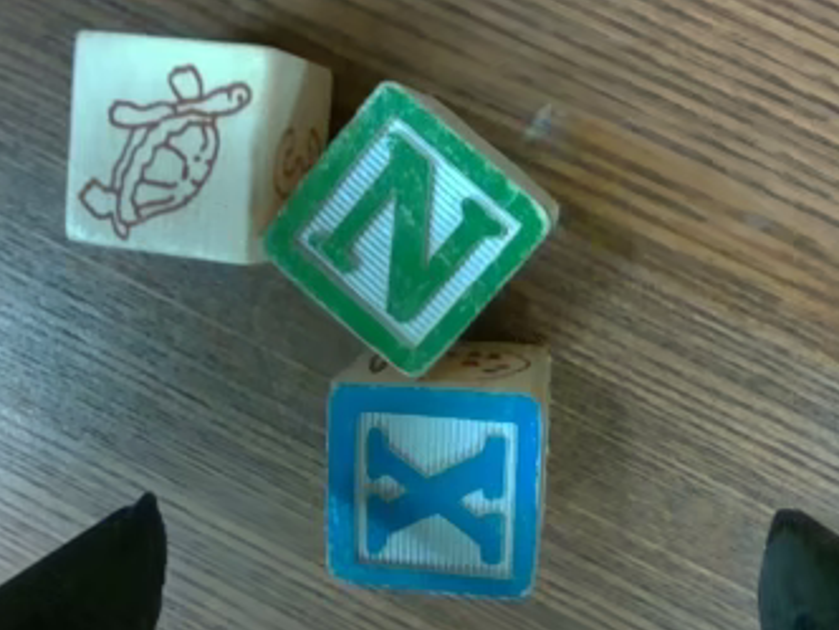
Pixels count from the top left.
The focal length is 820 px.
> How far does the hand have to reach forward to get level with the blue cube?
0.020 meters ahead.
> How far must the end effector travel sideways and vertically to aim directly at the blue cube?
0.003 meters left and 0.001 meters up, roughly.
